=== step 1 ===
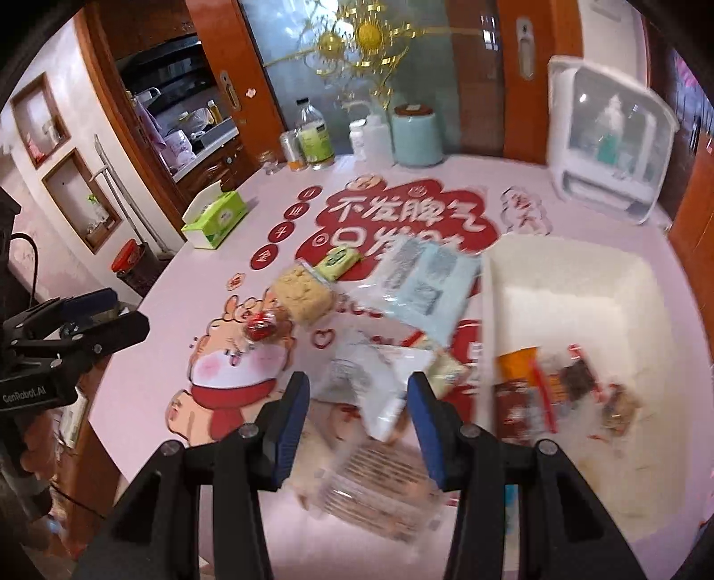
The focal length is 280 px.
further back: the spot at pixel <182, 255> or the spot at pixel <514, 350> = the spot at pixel <182, 255>
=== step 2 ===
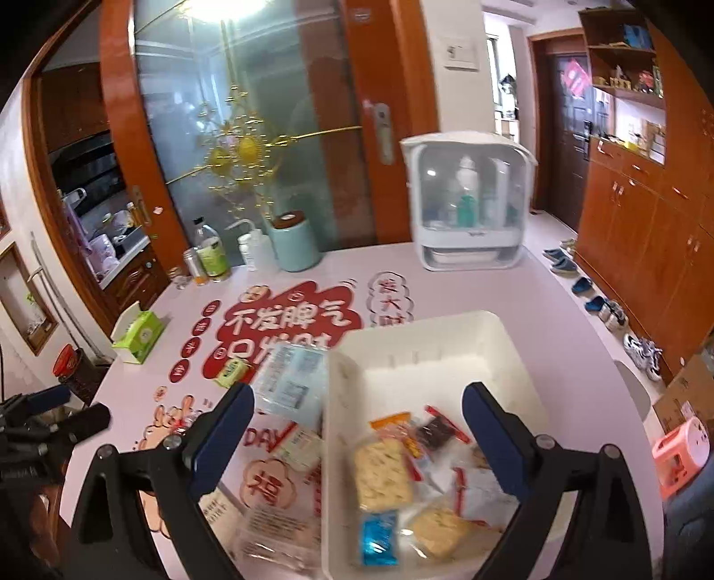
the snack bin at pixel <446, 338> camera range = 0.386 m
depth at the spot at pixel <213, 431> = 0.075 m
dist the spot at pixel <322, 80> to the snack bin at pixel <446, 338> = 0.640 m
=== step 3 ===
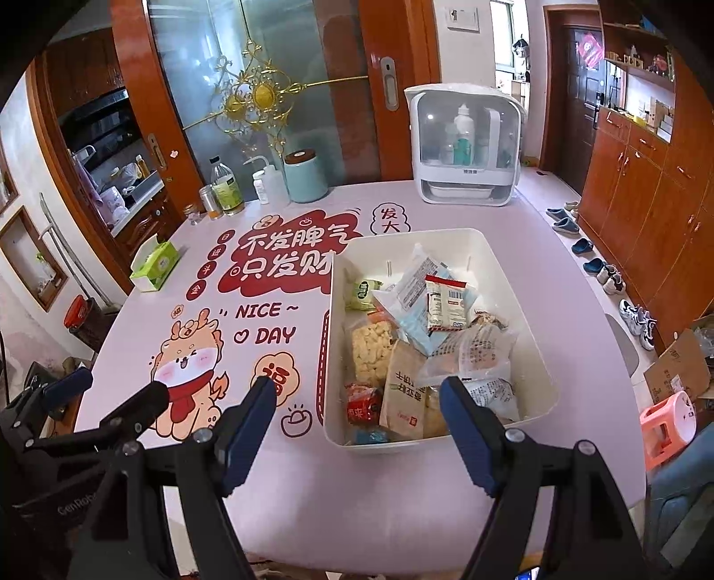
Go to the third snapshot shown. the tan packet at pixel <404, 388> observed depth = 0.283 m
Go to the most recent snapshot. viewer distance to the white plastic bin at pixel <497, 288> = 0.359 m
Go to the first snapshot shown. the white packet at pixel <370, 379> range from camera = 0.238 m
